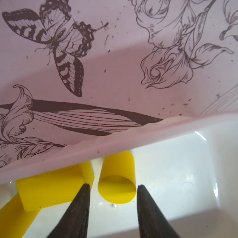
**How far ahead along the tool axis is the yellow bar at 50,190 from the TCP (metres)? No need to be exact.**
About 0.01 metres.

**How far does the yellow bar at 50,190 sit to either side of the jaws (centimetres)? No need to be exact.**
Roughly 5 centimetres left for the yellow bar at 50,190.

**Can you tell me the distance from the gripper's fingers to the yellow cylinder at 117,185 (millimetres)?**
roughly 8 millimetres

